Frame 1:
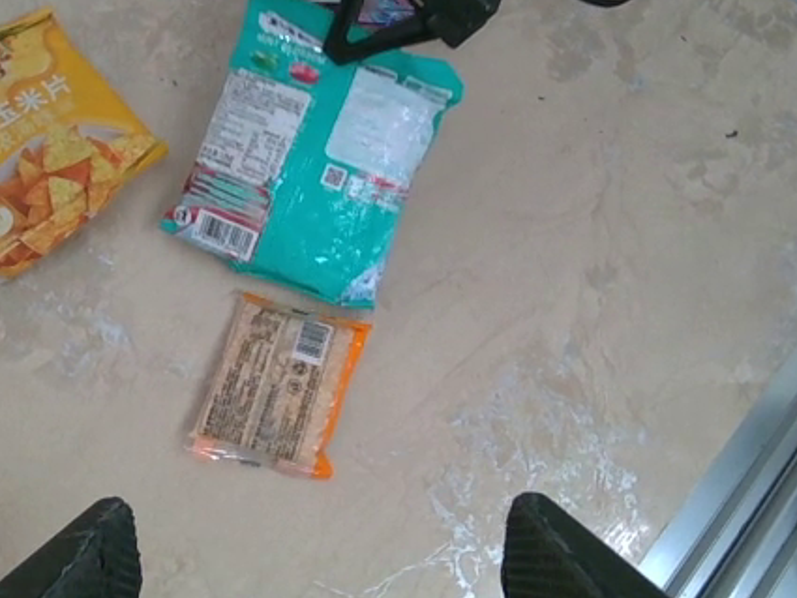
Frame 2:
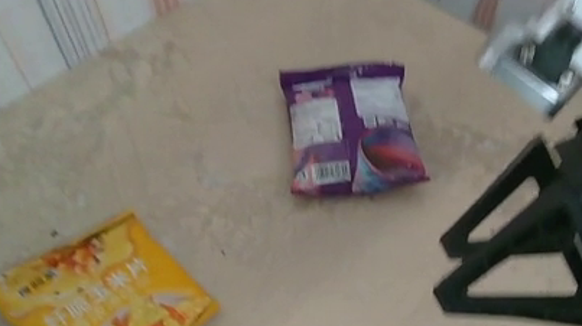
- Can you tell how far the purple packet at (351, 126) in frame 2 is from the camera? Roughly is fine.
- about 56 cm
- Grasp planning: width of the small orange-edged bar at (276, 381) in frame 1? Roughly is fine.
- about 7 cm
